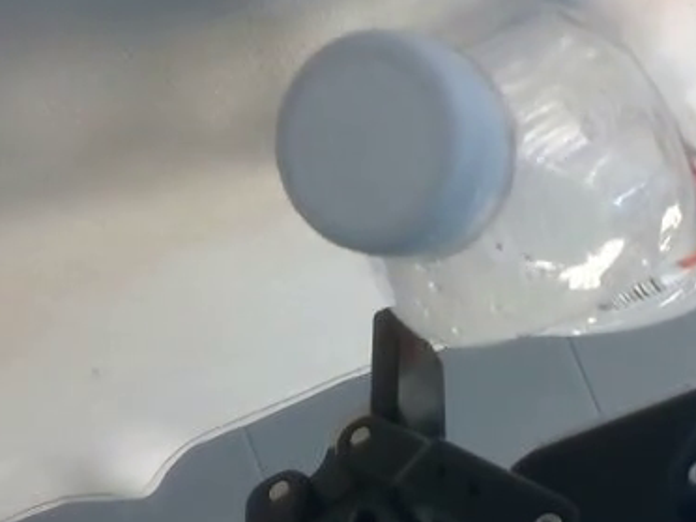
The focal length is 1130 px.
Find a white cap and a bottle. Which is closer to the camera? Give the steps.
White cap: at (395, 133), depth ≈ 16.3 cm
Bottle: at (528, 191), depth ≈ 19.2 cm
Comparison: 16.3 < 19.2
Closer to the camera: white cap
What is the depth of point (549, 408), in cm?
125.4
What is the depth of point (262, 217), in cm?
28.7
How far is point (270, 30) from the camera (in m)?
0.185
